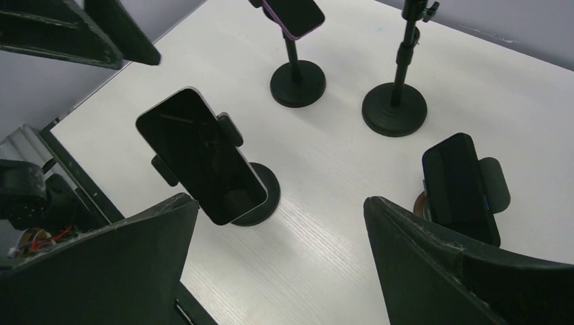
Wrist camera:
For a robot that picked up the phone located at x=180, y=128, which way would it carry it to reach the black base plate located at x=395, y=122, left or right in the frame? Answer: Right
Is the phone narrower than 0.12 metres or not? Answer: Yes
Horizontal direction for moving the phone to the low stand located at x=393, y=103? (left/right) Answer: Right
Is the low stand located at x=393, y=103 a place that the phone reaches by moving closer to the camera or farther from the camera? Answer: Farther
